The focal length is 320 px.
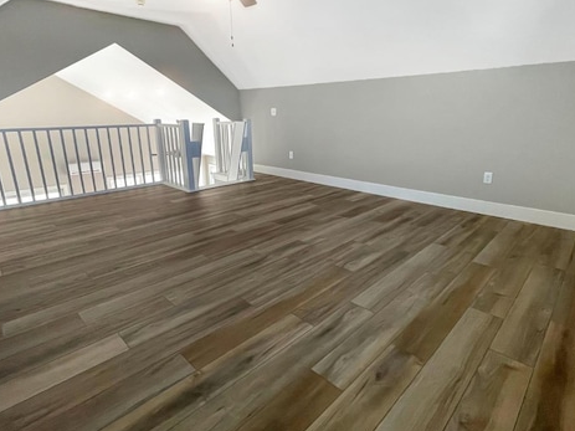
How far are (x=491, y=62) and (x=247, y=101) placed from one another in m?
3.98

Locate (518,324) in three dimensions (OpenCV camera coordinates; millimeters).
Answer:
(1162, 542, 1606)

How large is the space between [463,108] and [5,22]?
5267 mm

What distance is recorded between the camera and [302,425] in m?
1.13

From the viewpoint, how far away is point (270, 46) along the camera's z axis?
4.41 meters

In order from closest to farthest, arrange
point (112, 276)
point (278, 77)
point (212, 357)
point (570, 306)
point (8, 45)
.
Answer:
point (212, 357)
point (570, 306)
point (112, 276)
point (8, 45)
point (278, 77)

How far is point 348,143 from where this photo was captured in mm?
4388

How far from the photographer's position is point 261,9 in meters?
3.76

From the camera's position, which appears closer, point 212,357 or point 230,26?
point 212,357

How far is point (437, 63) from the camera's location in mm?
3276

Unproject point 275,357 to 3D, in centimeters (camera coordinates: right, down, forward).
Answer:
(-5, 61, 143)

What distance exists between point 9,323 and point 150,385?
971mm

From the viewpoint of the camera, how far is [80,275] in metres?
2.16

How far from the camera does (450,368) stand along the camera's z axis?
135 centimetres

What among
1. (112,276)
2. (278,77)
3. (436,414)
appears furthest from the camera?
(278,77)

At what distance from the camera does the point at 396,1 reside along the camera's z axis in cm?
287

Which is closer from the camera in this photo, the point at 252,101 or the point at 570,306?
the point at 570,306

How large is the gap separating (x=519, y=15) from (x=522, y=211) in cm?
174

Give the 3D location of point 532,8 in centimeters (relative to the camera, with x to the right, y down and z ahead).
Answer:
(191, -162, 236)

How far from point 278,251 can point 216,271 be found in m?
0.51

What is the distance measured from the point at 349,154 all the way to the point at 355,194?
61cm

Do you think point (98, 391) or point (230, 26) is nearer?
point (98, 391)

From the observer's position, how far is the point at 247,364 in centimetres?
139
